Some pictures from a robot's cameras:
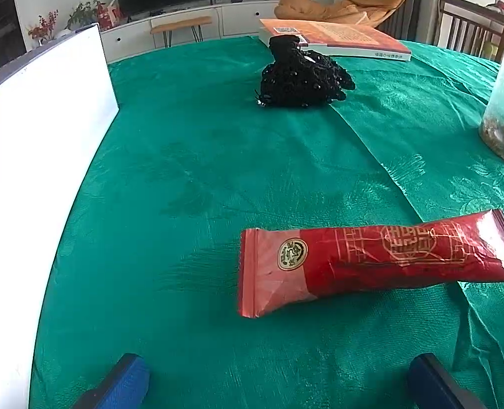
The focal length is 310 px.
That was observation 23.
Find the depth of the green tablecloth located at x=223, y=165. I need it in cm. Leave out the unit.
20.2
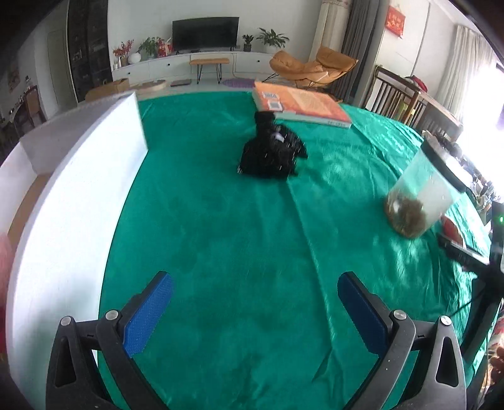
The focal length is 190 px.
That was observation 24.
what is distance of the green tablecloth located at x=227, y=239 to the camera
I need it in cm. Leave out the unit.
18.5
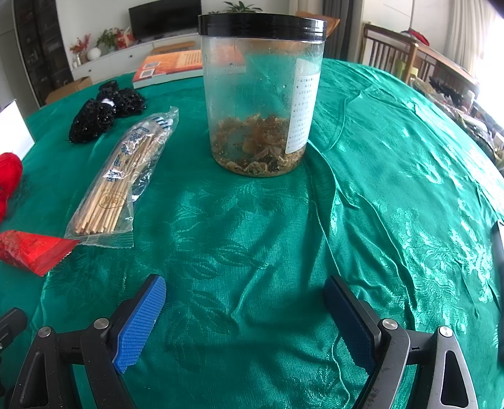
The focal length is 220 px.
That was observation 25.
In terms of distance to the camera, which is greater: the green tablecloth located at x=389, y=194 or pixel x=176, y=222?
green tablecloth located at x=389, y=194
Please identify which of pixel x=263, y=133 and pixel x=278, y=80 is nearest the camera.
pixel x=278, y=80
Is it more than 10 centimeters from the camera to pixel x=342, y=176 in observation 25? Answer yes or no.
yes
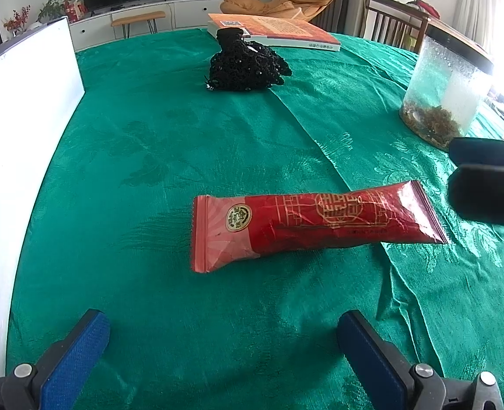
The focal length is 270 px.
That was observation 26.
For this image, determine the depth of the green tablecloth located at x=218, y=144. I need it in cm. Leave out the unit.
19.2
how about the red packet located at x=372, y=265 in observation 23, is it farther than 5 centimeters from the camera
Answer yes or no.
yes
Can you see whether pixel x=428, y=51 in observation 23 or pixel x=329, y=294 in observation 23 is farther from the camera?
pixel x=428, y=51 in observation 23
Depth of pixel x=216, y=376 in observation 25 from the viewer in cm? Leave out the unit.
8.2
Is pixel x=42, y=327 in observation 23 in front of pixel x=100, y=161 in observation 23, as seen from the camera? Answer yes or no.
yes
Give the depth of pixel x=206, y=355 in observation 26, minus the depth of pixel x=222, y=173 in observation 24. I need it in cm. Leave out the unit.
-13.8
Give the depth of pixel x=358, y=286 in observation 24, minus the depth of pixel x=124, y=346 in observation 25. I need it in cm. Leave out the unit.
3.2
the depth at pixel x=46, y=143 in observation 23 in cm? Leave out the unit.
15.9
